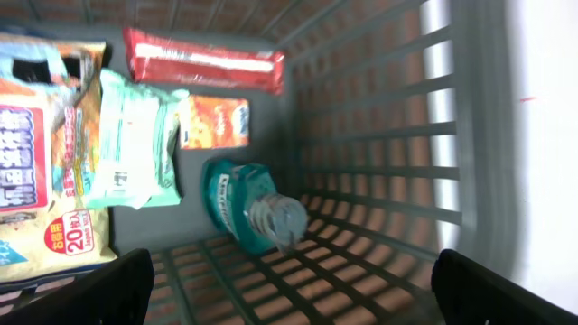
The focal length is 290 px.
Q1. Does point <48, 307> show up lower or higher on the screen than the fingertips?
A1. Lower.

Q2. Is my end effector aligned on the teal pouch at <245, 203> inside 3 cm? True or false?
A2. False.

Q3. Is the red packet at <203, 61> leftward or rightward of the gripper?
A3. Left.

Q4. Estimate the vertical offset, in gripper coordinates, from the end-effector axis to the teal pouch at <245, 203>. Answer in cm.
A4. Down by 5.9 cm.

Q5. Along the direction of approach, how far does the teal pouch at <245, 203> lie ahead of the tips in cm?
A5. 12.4 cm.

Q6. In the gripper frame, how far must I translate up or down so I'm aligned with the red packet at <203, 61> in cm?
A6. Up by 3.1 cm.

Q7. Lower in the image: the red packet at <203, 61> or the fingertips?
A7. The fingertips.

